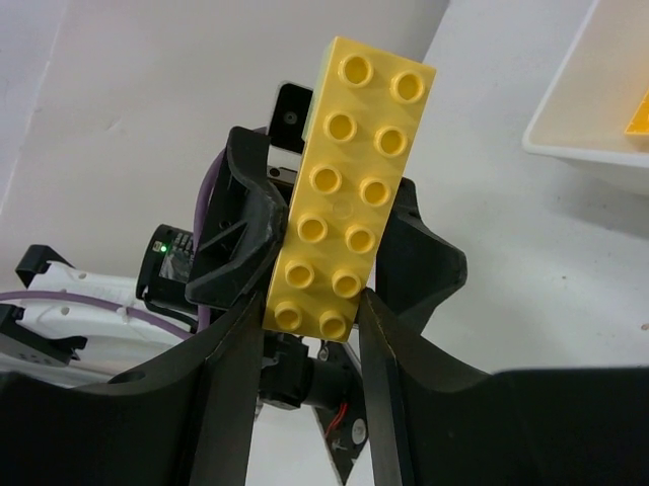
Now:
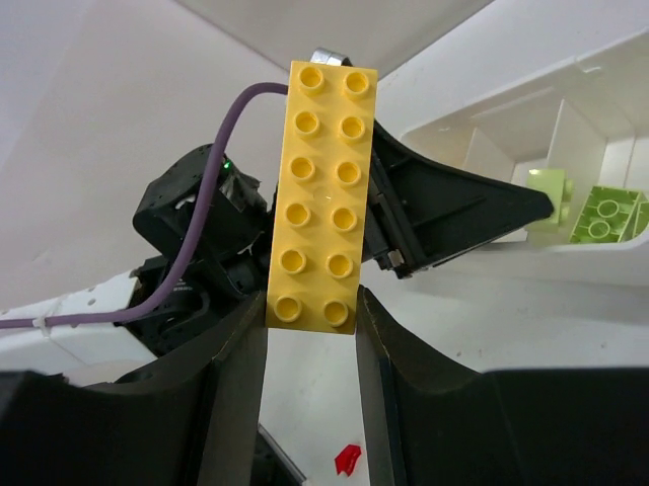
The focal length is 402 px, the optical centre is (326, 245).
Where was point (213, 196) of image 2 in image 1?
moved
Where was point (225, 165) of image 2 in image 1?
moved
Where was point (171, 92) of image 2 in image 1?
out of view
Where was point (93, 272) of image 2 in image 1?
[170, 146]
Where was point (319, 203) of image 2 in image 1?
moved
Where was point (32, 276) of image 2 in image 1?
[109, 147]
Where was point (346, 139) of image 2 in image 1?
moved
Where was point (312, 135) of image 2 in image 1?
moved
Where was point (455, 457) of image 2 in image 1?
on the gripper
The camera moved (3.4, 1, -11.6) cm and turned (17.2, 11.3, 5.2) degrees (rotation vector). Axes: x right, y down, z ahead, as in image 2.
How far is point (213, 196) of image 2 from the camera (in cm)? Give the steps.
In image 1: it moved, so can't triangulate
Depth by eye ≈ 23.1 cm
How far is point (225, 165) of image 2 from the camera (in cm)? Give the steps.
In image 1: it moved, so can't triangulate
Depth by eye ≈ 23.7 cm
